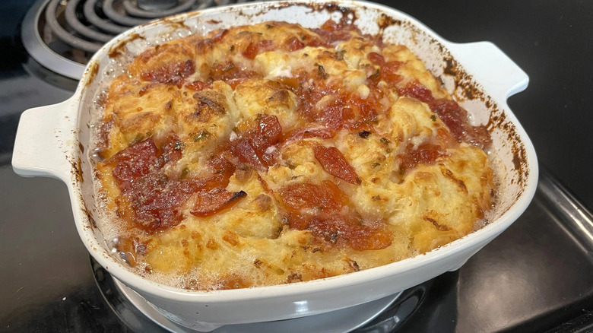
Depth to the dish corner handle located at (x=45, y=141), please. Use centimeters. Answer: 28.1
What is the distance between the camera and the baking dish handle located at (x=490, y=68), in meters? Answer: 0.332
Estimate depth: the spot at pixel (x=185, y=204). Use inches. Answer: 10.7
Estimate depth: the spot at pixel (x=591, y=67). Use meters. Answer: 0.369
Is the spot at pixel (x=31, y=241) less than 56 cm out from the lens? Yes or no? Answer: yes
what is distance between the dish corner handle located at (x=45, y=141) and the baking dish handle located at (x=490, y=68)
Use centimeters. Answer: 24.6
